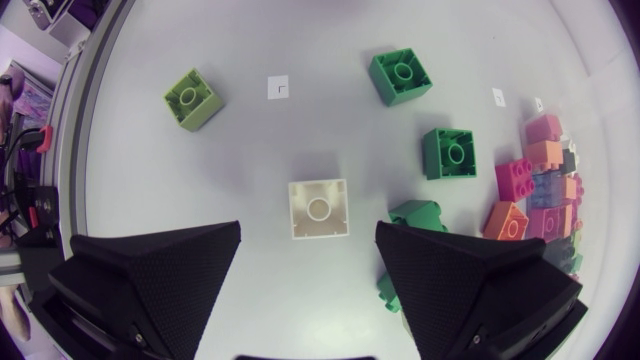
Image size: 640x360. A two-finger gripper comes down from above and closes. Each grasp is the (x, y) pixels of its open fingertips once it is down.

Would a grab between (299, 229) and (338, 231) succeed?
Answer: No

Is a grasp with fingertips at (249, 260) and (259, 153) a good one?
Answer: No

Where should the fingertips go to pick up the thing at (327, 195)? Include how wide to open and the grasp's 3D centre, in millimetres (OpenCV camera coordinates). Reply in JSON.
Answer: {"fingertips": [[275, 209], [361, 205]], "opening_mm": 53, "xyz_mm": [5, 24, 138]}

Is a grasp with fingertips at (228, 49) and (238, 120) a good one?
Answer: No

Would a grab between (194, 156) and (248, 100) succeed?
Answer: No

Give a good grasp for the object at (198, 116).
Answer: [[172, 129], [225, 79]]

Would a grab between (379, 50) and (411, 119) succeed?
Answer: Yes

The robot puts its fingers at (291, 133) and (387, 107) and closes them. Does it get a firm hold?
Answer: No

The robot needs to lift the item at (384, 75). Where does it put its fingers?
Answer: [[339, 55], [446, 111]]

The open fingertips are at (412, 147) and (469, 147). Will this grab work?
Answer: Yes

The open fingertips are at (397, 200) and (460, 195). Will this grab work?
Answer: No

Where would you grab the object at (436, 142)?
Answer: [[437, 112], [454, 203]]

